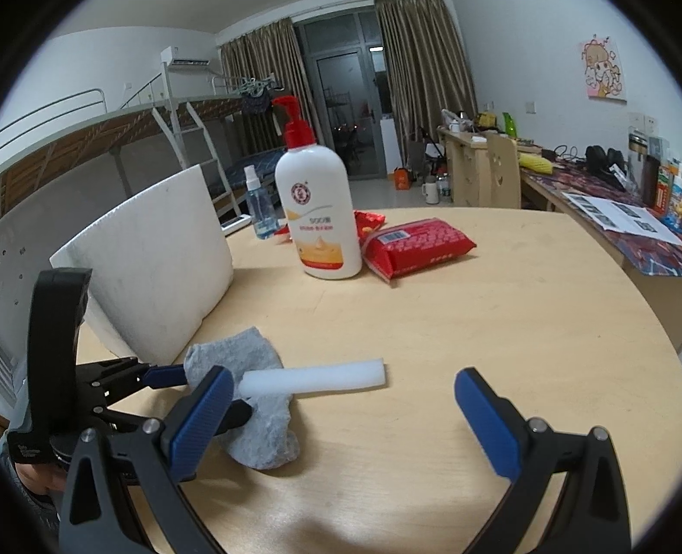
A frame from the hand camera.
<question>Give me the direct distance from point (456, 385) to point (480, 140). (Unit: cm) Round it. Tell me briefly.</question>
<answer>Point (456, 385) and point (480, 140) are 157 cm apart.</answer>
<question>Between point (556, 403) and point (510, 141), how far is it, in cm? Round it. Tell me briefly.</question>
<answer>Measured in 3D, the distance from point (510, 141) to point (556, 403) is 73 cm.</answer>
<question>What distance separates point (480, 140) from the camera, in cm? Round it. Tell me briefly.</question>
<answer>Seen from the camera, point (480, 140) lies at a depth of 121 cm.</answer>
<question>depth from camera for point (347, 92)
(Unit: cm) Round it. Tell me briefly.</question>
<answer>Along the camera's viewing axis, point (347, 92) is 300 cm out.</answer>
